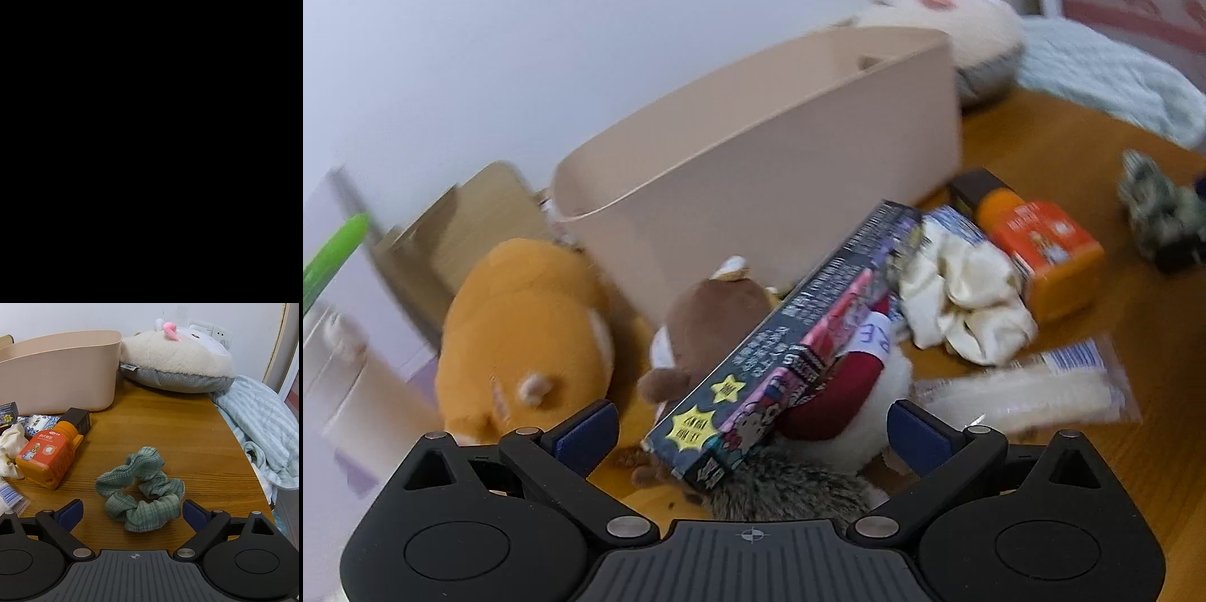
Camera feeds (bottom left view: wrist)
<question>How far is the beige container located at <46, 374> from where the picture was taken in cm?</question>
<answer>Roughly 20.3cm.</answer>
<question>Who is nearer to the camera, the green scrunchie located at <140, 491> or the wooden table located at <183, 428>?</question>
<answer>The green scrunchie.</answer>
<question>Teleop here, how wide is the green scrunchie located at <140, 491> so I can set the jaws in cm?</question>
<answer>Roughly 7.0cm.</answer>
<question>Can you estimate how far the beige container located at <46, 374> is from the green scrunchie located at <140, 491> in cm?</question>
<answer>Roughly 20.4cm.</answer>
